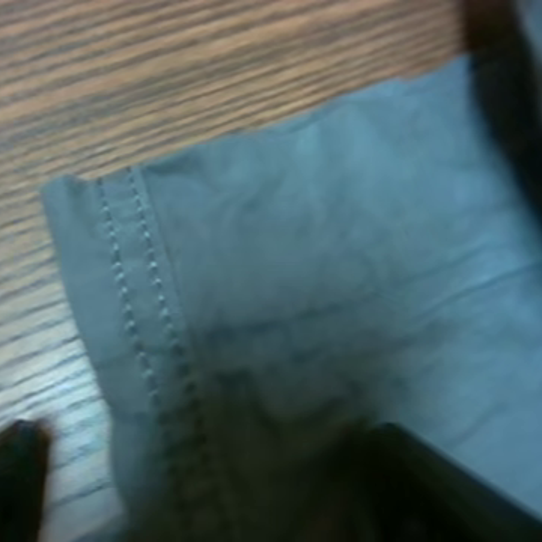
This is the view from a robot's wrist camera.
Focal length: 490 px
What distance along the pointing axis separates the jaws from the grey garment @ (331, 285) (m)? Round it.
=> 0.03 m
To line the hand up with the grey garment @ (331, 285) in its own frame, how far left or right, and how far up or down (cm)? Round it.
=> 3 cm right, 2 cm up
